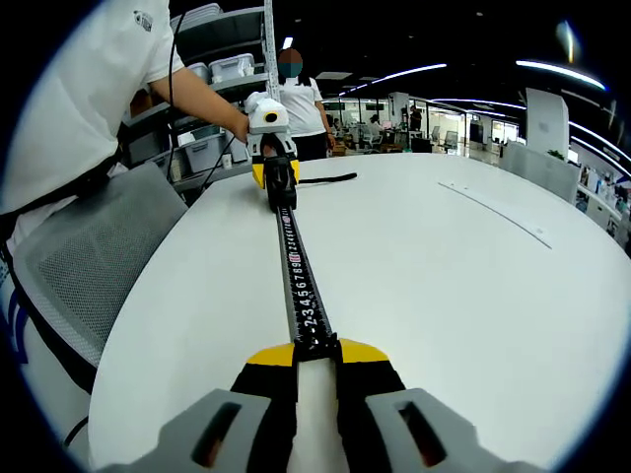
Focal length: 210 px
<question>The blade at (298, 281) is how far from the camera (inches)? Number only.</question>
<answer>6</answer>
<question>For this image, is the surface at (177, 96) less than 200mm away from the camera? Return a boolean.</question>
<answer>False</answer>
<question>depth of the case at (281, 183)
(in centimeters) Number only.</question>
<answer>30</answer>
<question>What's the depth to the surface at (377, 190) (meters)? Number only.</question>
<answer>0.37</answer>
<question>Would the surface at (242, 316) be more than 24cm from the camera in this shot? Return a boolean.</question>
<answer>False</answer>
